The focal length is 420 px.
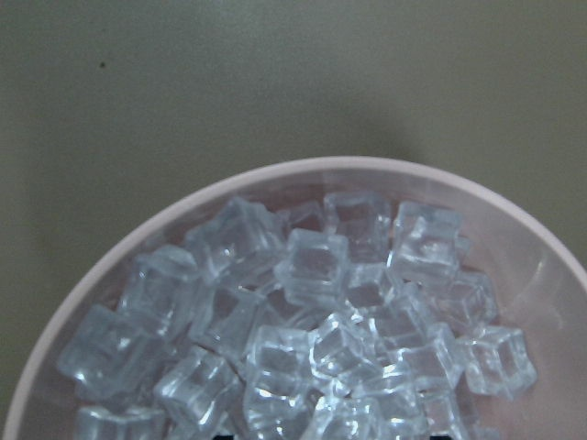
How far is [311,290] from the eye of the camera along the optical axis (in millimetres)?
158

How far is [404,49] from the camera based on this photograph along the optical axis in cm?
22.0

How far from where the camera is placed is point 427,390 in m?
0.18

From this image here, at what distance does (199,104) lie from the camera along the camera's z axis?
0.21 m

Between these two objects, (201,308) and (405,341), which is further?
(405,341)

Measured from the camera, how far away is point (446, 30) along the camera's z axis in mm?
222

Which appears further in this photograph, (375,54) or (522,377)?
(375,54)

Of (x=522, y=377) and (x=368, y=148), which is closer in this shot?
(x=522, y=377)

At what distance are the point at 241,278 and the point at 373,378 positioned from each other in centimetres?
7.1

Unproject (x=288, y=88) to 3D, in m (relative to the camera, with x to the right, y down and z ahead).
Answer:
(-0.003, -0.066, 0.215)

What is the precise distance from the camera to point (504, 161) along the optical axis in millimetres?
233

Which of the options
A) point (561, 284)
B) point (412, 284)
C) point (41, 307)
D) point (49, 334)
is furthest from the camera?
point (41, 307)

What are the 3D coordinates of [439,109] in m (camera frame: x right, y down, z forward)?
(0.077, -0.058, 0.226)

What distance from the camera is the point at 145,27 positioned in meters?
0.20

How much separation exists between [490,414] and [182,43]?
0.23m

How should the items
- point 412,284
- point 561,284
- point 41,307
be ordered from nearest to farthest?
point 561,284, point 412,284, point 41,307

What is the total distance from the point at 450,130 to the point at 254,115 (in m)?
0.10

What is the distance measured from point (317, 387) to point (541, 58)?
8.20 inches

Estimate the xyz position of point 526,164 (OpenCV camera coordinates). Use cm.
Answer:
(12.8, -3.0, 23.4)

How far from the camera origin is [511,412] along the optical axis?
0.608ft

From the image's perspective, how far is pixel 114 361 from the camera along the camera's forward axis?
0.13 meters

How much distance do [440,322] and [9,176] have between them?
0.21 metres

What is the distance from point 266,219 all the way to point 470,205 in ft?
0.22
